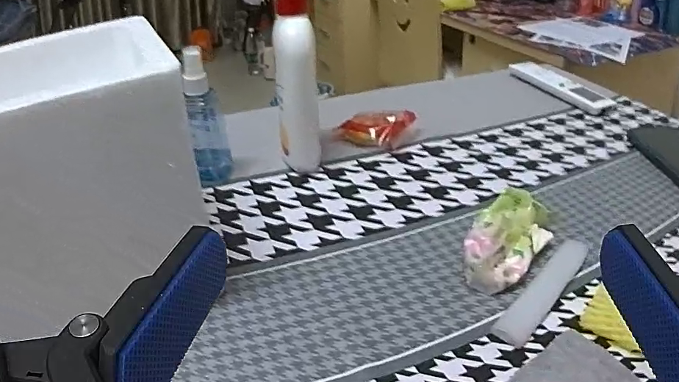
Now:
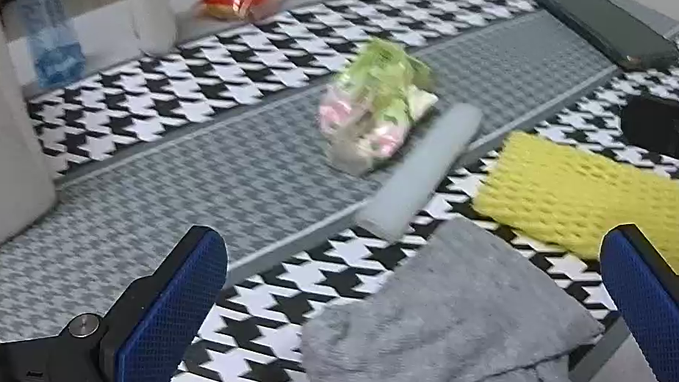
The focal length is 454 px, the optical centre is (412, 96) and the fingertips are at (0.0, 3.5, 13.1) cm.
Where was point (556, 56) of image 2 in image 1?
[646, 196]
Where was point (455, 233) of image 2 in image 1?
[566, 341]
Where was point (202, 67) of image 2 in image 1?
[348, 189]
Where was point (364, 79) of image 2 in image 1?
[501, 220]
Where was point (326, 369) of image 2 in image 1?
out of view
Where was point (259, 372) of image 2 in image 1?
out of view
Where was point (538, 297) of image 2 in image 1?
out of view
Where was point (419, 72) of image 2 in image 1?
[539, 212]
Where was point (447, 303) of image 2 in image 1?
out of view
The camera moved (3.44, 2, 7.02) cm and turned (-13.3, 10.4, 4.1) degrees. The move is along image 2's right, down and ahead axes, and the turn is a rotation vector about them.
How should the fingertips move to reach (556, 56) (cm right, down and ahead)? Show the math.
In image 1: (646, 196)
Lens distortion: too large to triangulate
Depth ≈ 35.8 cm
Right of the camera ≈ 11.8 cm
Down from the camera ≈ -3.3 cm
Offset = (right, down, depth) − fingertips = (11.8, -3.3, 35.8) − (0.0, 3.5, 13.1) = (11.8, -6.8, 22.7) cm
Between the fingers? no
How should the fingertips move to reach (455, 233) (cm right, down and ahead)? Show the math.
In image 1: (566, 341)
Lens distortion: too large to triangulate
Depth ≈ 18.8 cm
Right of the camera ≈ 1.8 cm
Down from the camera ≈ 5.9 cm
Offset = (right, down, depth) − fingertips = (1.8, 5.9, 18.8) − (0.0, 3.5, 13.1) = (1.8, 2.4, 5.7) cm
Between the fingers? no
